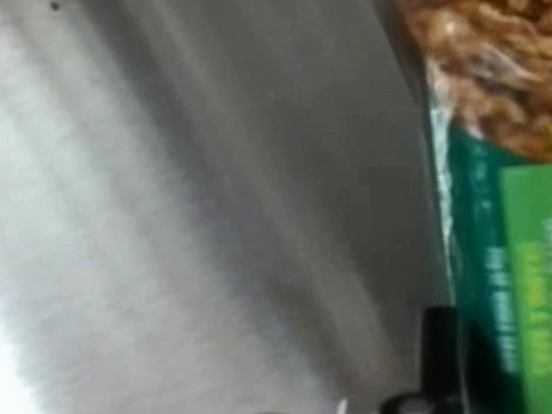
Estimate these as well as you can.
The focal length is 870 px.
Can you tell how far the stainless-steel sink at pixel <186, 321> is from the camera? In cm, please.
18.2
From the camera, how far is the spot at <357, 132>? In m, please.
0.179
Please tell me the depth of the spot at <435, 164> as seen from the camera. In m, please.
0.168
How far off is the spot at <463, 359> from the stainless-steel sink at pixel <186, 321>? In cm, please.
5.7
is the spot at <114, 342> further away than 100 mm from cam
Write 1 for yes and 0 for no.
1
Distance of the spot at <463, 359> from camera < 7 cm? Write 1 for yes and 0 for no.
0
